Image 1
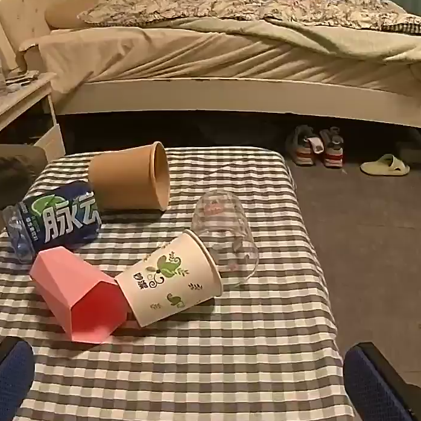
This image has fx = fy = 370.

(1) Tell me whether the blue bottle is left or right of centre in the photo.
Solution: left
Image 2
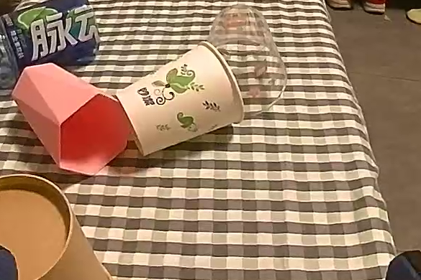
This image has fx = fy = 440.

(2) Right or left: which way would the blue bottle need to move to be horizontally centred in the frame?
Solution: right
